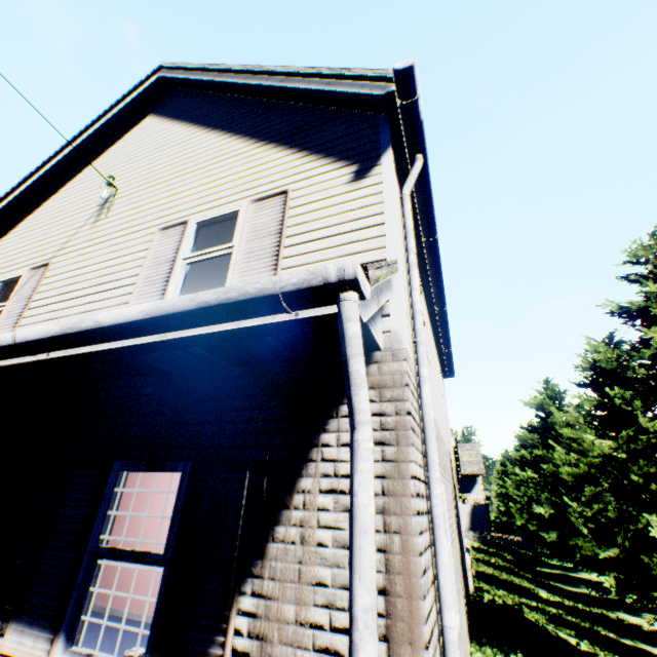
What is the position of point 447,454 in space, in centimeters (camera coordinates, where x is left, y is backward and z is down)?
(-273, -756, 289)

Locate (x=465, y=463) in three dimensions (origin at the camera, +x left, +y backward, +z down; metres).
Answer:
(-18.08, -43.34, 17.81)

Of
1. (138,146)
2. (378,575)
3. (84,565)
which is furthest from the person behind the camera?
(138,146)

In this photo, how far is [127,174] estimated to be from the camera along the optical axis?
268 inches

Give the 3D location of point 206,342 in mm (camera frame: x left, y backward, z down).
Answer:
(862, -2328, 98)

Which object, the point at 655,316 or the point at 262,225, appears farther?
the point at 655,316

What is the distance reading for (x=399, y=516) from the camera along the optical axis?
2.34m

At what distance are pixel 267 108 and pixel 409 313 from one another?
482cm

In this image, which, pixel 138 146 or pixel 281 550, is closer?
pixel 281 550

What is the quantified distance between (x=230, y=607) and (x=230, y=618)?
2.5 inches

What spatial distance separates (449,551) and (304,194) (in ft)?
17.4

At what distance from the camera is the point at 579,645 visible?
23.7 ft

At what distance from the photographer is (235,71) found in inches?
235

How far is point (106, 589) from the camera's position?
718cm

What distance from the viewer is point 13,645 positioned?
9.68ft

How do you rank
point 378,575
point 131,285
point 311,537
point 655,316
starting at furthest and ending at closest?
1. point 655,316
2. point 131,285
3. point 311,537
4. point 378,575

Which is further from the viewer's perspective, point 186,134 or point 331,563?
point 186,134

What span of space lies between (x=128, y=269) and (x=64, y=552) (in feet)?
12.1

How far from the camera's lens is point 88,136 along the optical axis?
300 inches

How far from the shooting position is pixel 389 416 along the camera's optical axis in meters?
2.68

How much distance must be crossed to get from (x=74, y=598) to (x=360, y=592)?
10.6 feet

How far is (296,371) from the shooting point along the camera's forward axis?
3197 mm

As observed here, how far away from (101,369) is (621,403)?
16.3 m
